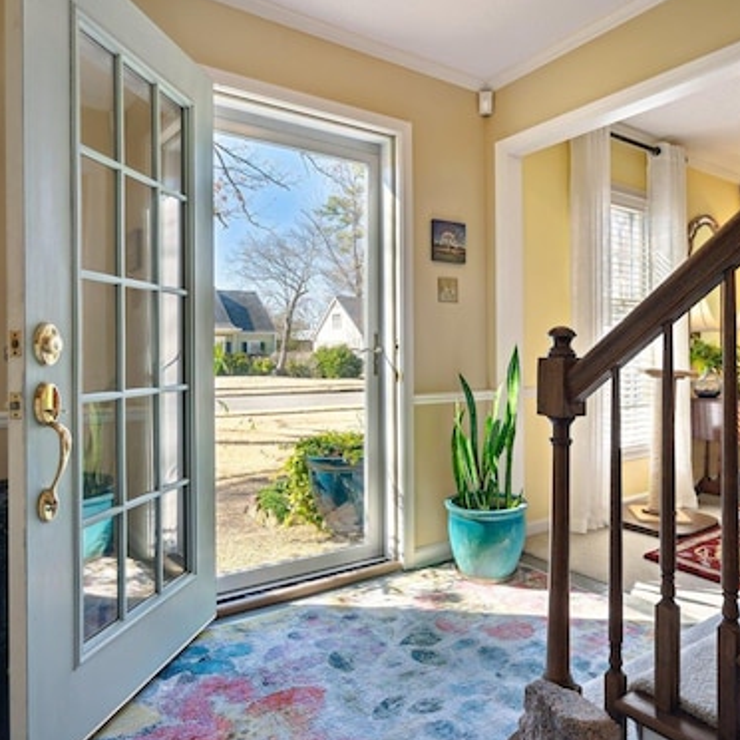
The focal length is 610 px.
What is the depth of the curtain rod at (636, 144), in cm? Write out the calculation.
Edge pixels: (610, 136), (661, 152)
Physical span ~ 35.7 cm
Span in the image = sqrt((661 - 610)**2 + (152 - 136)**2) = 53 px
Depth = focal length * physical span / span in the image = 610 * 35.7 / 53 = 410.9 cm
